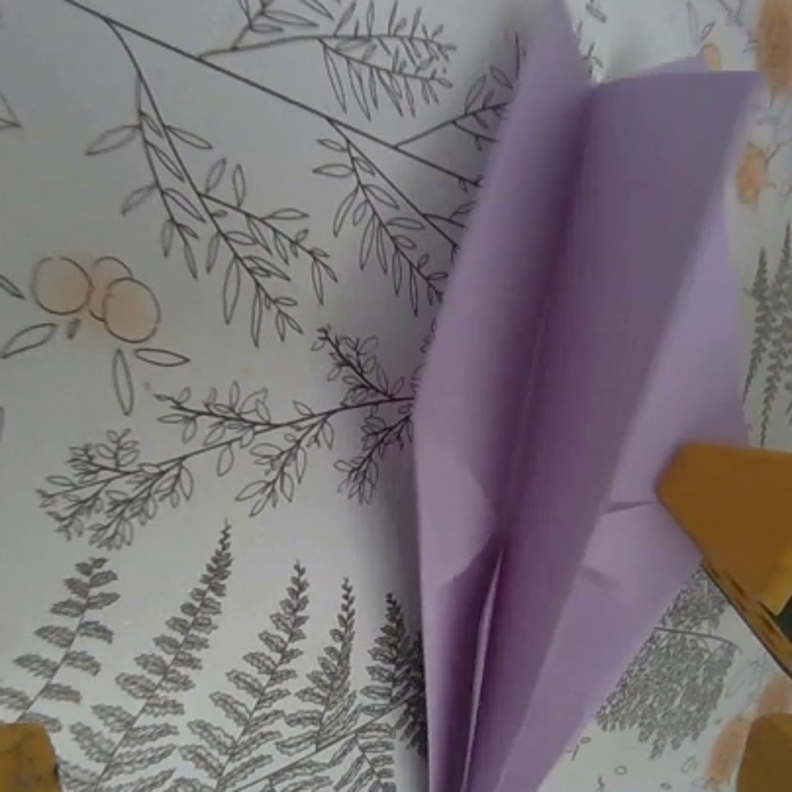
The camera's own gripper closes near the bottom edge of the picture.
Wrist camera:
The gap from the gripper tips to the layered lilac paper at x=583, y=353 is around 0.098 m.
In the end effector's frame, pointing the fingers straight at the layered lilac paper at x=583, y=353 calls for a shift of 0.039 m right and 0.025 m up.
